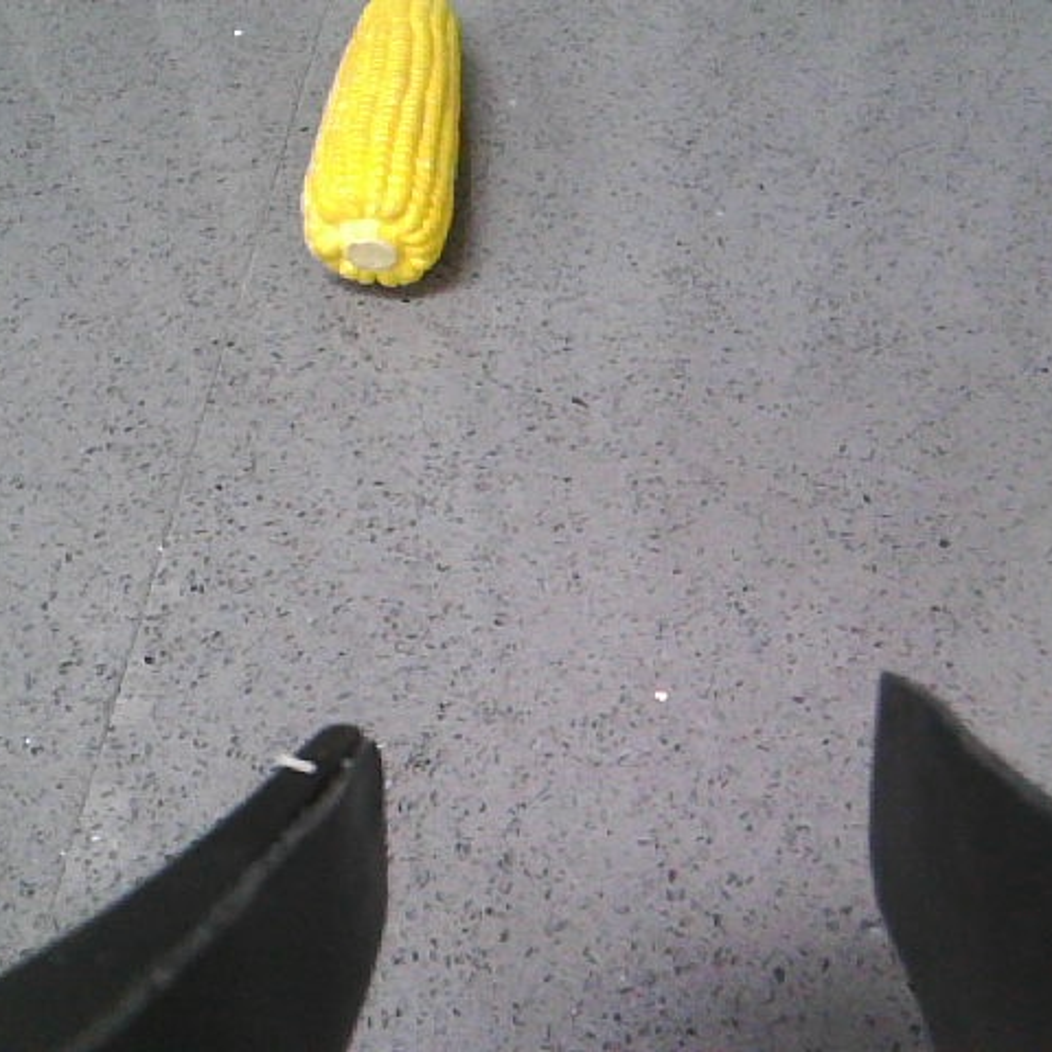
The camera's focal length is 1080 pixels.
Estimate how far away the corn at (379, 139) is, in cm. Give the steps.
Actual span: about 4.9 cm
Edges: (318, 135), (456, 146)
Span in the image = sqrt((456 - 318)^2 + (146 - 135)^2) = 138 px
Depth = focal length * actual span / span in the image = 1080 * 4.9 / 138 = 38.3 cm
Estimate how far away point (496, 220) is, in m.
0.42
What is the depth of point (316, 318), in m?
0.39
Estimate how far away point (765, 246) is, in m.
0.41
